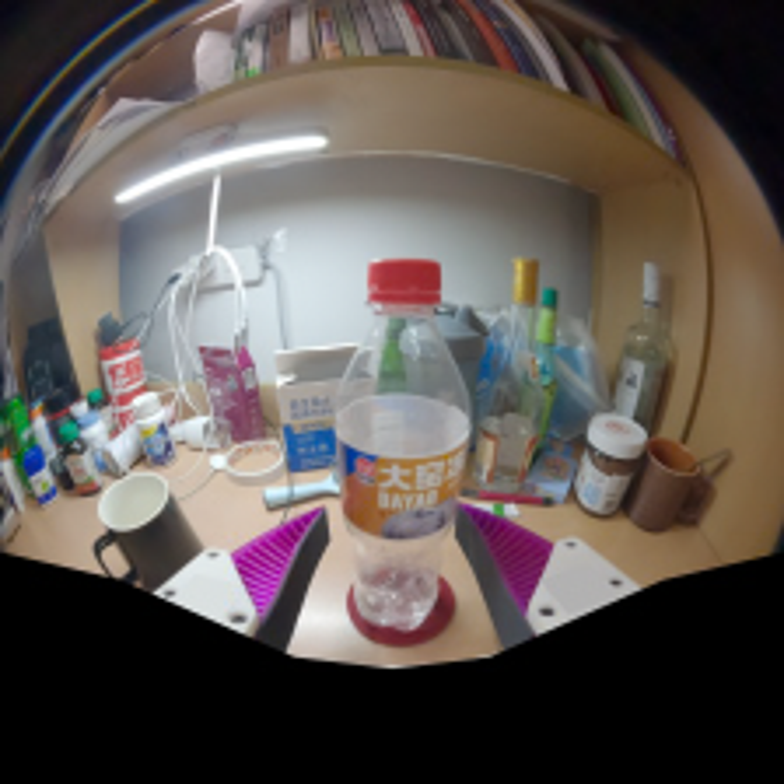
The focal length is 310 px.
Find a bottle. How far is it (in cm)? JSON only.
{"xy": [400, 453], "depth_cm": 11.6}
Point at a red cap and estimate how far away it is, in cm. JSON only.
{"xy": [397, 281], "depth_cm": 11.0}
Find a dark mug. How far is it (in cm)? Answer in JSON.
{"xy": [159, 544], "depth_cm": 16.8}
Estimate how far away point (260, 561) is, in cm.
9.1
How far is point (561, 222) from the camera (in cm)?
51.5
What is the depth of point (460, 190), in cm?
50.2
